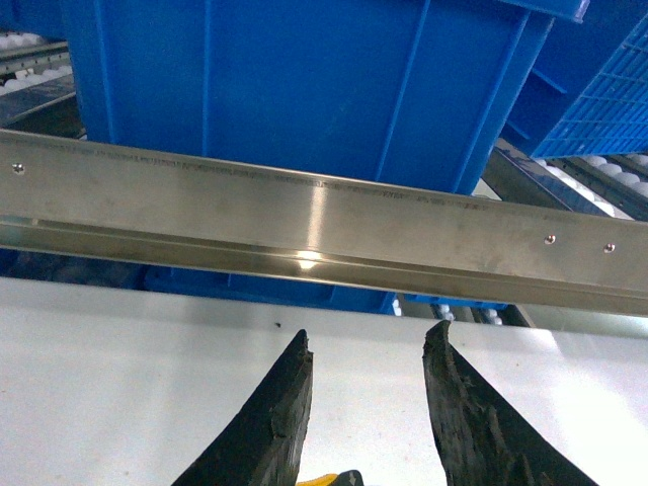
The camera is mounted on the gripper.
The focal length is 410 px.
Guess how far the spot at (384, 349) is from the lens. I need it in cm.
~40 centimeters
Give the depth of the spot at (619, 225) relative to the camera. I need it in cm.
~33 centimeters
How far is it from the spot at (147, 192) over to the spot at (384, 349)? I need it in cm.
~26 centimeters
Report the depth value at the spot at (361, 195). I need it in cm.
~29 centimeters
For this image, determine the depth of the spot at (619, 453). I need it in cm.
~38 centimeters
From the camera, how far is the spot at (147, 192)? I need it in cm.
~28 centimeters
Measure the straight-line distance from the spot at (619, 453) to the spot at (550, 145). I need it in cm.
~39 centimeters
